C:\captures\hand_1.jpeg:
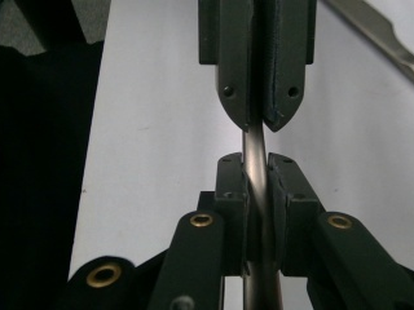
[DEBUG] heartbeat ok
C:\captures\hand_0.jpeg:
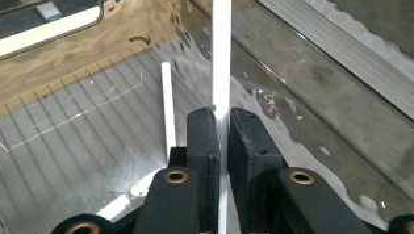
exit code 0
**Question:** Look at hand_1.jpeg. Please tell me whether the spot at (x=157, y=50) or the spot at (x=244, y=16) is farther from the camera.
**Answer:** the spot at (x=157, y=50)

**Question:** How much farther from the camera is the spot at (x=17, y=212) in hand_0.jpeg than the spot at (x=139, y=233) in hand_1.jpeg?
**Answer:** 2.2 centimeters

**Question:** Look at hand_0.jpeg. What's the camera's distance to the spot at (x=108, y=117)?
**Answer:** 20.5 centimeters

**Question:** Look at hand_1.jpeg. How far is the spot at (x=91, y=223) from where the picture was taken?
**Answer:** 14.4 centimeters

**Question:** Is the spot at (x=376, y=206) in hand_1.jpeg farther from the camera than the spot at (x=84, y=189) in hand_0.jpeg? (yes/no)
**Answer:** no

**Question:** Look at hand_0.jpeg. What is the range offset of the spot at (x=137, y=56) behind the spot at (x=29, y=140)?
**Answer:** 5.2 centimeters

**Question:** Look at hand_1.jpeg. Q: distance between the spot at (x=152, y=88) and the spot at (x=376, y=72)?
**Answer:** 13.6 centimeters

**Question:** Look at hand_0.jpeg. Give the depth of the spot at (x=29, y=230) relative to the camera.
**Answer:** 15.9 centimeters

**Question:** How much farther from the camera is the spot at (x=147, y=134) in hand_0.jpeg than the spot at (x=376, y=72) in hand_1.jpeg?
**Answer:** 4.0 centimeters

